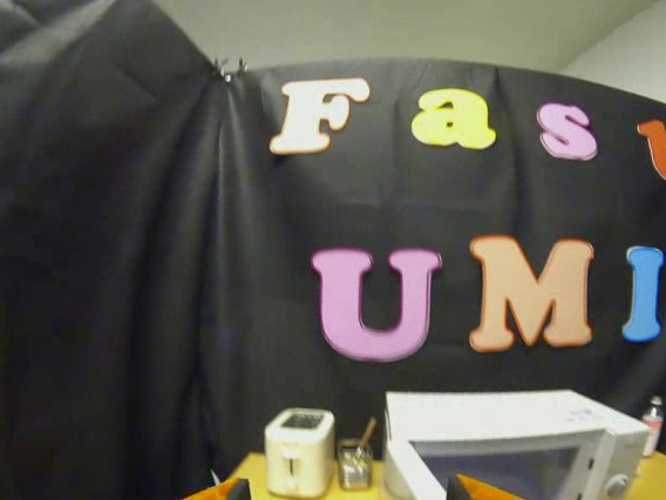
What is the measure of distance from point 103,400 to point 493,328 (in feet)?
2.793

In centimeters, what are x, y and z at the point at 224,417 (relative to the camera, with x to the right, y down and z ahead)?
(-27.8, 46.0, 81.8)

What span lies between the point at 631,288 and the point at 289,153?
3.348 feet

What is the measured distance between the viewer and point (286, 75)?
1.073 meters

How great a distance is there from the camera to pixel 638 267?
77.7cm

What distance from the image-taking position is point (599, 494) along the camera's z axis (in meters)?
0.330

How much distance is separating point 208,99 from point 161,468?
112.6 centimetres

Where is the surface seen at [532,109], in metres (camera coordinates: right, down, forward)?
(0.573, -0.504, 0.934)

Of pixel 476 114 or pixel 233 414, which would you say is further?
pixel 476 114

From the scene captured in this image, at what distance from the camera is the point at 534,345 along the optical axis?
30.96 inches

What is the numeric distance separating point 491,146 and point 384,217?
0.381 metres

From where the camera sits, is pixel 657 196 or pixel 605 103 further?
pixel 605 103

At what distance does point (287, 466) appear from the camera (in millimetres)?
573

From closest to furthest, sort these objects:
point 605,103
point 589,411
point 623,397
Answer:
1. point 589,411
2. point 623,397
3. point 605,103

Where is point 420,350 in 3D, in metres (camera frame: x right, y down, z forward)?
(0.204, 0.261, 0.825)

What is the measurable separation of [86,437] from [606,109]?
1.652 meters

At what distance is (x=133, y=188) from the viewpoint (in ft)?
2.319

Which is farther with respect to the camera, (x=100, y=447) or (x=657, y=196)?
(x=657, y=196)

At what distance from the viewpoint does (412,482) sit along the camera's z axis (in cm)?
29.6

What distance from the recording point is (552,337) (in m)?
0.781

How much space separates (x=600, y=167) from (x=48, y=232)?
1.288 meters

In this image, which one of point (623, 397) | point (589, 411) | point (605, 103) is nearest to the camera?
point (589, 411)

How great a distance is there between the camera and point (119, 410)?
57.1 centimetres
